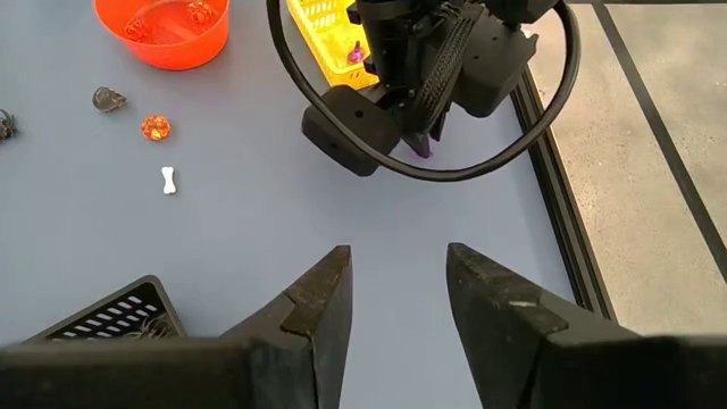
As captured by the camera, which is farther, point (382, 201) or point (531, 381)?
point (382, 201)

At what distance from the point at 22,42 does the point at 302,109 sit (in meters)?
0.28

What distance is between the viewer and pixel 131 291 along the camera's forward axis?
0.25 meters

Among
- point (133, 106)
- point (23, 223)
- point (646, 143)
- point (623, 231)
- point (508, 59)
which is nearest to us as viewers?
point (508, 59)

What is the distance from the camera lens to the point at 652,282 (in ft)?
4.07

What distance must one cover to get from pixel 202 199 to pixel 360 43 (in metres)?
0.23

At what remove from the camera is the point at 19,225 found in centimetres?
30.0

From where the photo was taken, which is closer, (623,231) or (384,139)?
(384,139)

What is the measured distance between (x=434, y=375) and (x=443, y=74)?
0.23 meters

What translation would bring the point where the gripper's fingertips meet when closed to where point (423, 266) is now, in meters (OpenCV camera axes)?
(0.045, 0.038, 0.222)

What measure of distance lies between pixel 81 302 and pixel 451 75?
320mm

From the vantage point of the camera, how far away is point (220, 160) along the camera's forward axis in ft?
1.12

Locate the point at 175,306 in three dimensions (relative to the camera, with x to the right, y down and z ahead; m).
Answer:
(-0.147, 0.082, 0.294)

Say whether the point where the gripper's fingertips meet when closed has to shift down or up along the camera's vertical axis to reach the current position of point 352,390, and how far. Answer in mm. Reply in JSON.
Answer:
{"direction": "down", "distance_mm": 128}

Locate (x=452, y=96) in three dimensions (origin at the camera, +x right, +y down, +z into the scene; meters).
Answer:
(0.063, -0.073, 0.253)

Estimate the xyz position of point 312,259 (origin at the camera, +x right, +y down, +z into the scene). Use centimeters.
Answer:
(-4.1, 4.8, 32.1)

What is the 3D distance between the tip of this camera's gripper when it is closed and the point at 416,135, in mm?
178

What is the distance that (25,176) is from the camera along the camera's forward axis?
0.31 meters

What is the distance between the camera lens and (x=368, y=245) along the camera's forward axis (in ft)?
1.09

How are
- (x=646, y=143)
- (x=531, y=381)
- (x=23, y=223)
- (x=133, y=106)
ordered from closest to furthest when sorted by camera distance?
(x=531, y=381) → (x=23, y=223) → (x=133, y=106) → (x=646, y=143)

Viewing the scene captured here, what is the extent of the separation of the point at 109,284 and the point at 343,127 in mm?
228

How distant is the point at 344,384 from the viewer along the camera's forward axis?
0.29 meters

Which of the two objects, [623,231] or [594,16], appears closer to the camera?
[623,231]

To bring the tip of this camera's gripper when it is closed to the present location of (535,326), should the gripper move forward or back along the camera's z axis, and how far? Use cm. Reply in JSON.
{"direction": "back", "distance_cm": 4.8}

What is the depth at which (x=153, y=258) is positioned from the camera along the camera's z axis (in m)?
0.30

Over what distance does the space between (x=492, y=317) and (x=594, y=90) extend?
1802 mm

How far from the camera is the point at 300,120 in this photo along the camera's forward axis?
1.206ft
